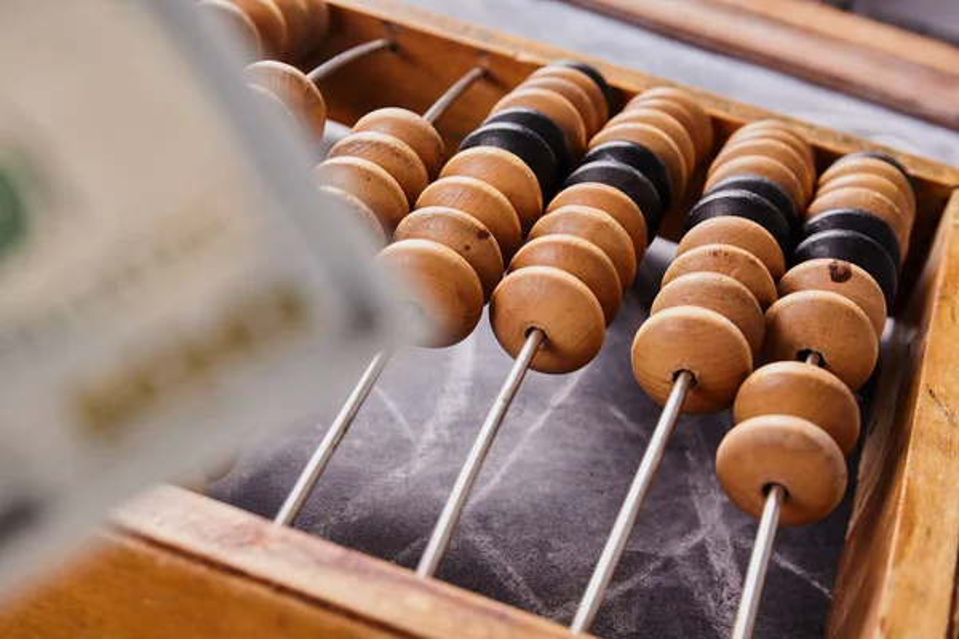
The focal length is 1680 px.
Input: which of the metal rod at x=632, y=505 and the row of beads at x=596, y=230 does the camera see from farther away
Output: The row of beads
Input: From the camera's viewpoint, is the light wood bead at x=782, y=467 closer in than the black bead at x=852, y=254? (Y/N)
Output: Y
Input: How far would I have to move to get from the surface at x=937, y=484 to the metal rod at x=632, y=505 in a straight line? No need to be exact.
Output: 6 cm
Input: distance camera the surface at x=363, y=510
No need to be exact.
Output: 36 cm
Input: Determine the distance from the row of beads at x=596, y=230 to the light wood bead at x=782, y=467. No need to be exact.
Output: 7 cm
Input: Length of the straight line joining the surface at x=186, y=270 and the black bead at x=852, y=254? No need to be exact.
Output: 23 cm
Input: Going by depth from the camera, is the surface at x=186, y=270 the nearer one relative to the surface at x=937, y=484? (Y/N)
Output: Y
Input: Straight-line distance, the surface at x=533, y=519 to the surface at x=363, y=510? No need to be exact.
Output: 4 cm
